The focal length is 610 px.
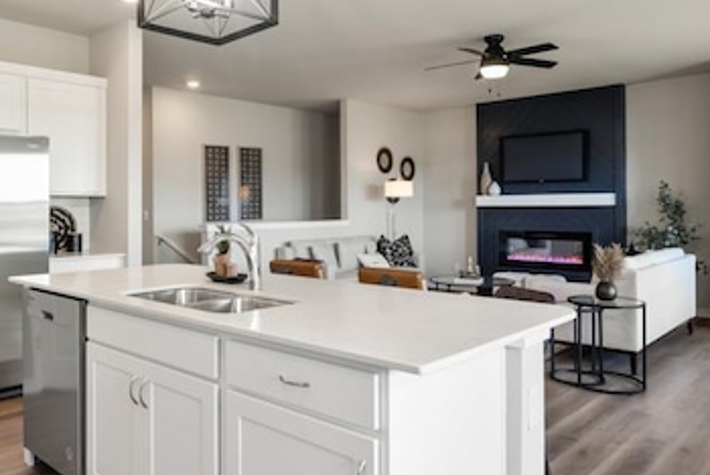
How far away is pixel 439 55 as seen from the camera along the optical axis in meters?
5.79

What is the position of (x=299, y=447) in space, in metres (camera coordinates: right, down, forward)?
(-0.15, 0.54, 1.59)

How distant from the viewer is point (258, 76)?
6.42 metres

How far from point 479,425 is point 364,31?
383 cm

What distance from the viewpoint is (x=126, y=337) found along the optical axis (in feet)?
7.13

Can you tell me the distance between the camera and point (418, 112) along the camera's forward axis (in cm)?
912

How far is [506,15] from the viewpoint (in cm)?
457

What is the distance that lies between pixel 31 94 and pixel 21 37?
2.03 feet

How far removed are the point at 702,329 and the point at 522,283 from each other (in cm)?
263

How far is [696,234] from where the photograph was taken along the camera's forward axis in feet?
23.0

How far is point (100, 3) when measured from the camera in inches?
155

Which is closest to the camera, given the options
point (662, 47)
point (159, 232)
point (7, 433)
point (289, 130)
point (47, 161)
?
point (7, 433)

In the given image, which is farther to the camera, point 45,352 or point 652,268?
point 652,268

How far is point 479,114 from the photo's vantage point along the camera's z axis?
27.9 ft

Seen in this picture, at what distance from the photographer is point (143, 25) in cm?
227

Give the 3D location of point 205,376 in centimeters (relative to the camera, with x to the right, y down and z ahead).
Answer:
(-46, 42, 184)

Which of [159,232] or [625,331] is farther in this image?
[159,232]

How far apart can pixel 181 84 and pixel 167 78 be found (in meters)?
0.35

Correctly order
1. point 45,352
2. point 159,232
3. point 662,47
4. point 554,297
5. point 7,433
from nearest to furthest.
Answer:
point 45,352, point 7,433, point 554,297, point 662,47, point 159,232

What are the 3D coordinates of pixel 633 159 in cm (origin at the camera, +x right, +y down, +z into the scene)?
(325, -94, 744)

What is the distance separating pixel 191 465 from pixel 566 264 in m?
6.75

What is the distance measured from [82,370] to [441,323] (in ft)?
4.98

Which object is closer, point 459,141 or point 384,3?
point 384,3
